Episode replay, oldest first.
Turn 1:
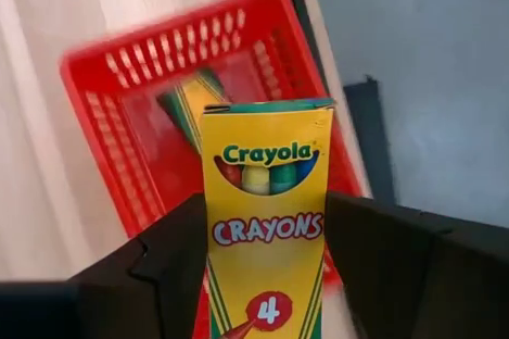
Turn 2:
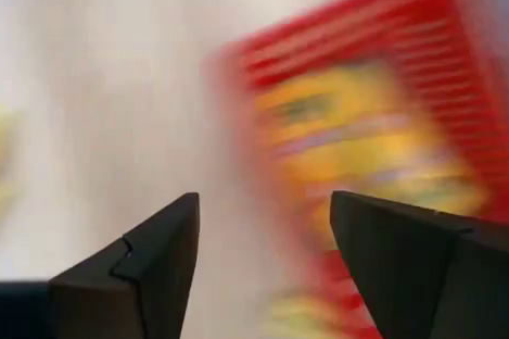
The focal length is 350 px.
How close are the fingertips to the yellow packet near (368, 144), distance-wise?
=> approx. 10.2 centimetres
